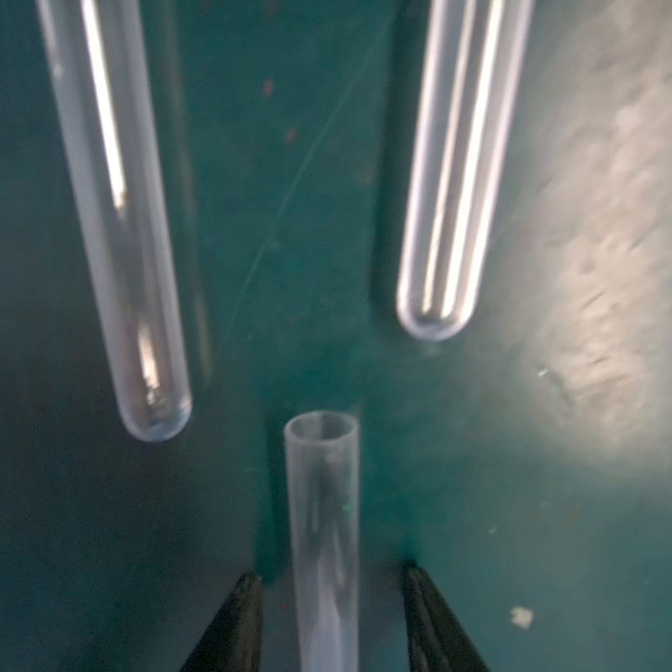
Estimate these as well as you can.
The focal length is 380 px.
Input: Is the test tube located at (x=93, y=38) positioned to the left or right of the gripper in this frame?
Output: left
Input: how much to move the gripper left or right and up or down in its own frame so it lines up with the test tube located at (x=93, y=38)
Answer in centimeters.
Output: left: 4.1 and up: 10.6
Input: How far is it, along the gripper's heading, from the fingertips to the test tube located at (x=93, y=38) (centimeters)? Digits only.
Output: 2.0
